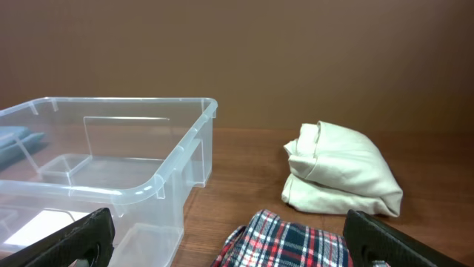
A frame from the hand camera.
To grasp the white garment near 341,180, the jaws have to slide right.
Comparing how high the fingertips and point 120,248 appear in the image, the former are higher.
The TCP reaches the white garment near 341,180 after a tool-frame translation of 14.5 cm to the right, 12.5 cm down and 20.0 cm forward.
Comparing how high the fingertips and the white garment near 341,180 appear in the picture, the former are lower.
